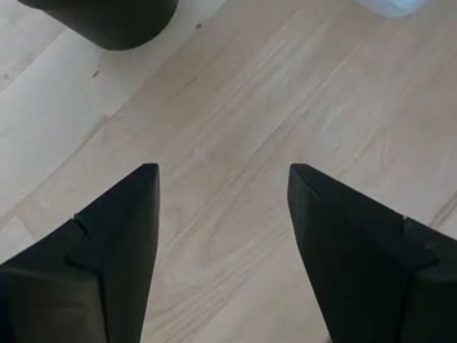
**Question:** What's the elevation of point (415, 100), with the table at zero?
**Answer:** 0cm

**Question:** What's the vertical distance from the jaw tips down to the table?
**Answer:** 14cm

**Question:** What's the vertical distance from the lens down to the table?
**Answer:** 25cm

